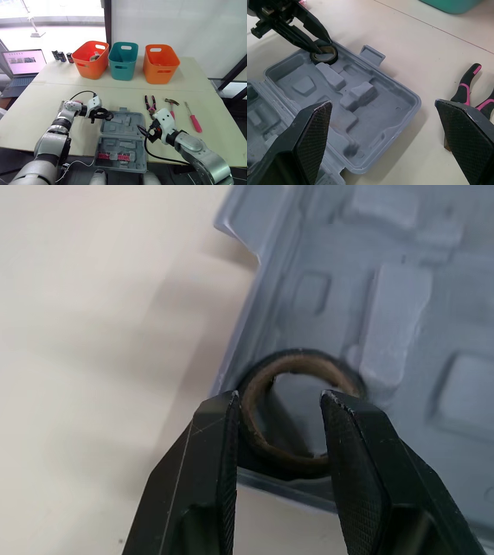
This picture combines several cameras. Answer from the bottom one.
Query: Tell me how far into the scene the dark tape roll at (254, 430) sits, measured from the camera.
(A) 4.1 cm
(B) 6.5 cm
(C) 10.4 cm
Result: (C)
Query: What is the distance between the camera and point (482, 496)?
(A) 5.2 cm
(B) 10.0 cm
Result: (B)
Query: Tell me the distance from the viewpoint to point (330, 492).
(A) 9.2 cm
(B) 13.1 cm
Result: (A)
